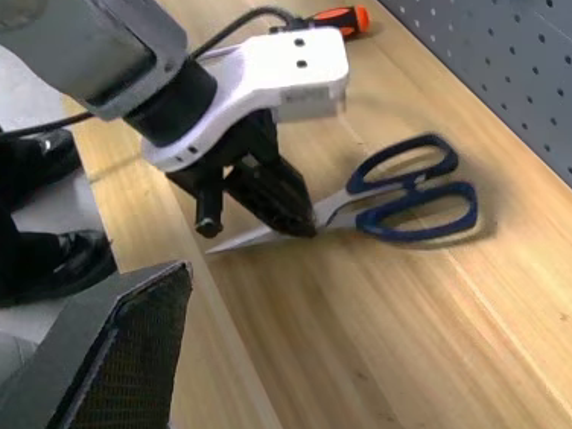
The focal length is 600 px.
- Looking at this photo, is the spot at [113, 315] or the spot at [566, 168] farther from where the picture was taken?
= spot at [566, 168]
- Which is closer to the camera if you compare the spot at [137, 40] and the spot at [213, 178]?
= spot at [137, 40]
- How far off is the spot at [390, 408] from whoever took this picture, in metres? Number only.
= 0.319
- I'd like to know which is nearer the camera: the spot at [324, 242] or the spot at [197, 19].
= spot at [324, 242]
